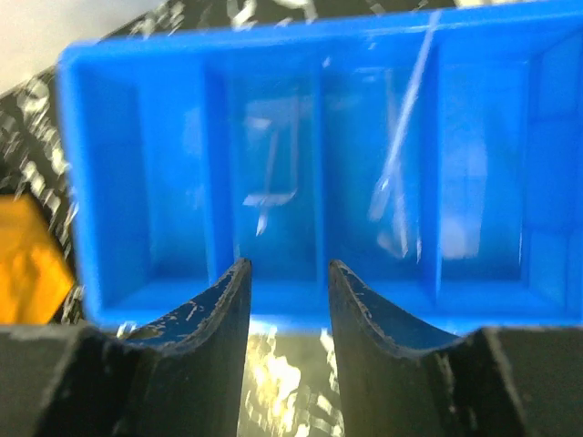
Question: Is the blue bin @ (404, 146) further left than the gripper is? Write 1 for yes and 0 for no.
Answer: 0

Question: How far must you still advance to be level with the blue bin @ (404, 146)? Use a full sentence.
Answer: The blue bin @ (404, 146) lies ahead of the gripper tips, along the gripper axis, by 15.6 cm.

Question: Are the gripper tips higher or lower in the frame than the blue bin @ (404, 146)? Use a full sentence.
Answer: In the frame, the gripper tips appear lower than the blue bin @ (404, 146).

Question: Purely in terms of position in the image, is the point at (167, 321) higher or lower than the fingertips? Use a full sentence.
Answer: The point at (167, 321) is lower in the image.

